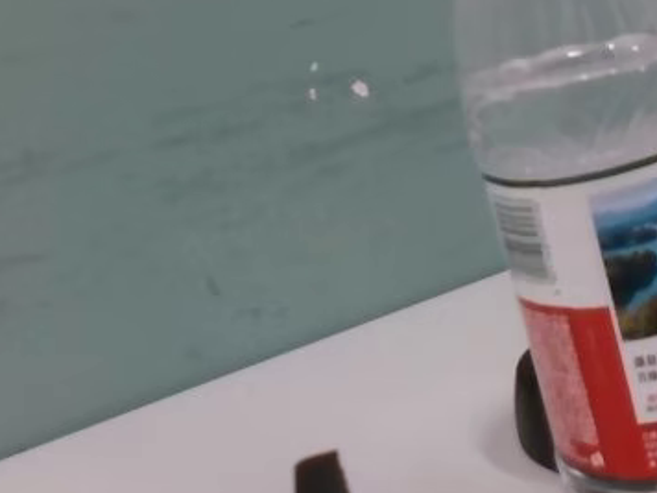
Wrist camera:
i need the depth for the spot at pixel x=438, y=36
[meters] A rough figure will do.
~0.59 m
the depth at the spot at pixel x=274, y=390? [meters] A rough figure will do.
~0.55 m
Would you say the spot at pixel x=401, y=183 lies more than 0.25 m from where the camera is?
yes
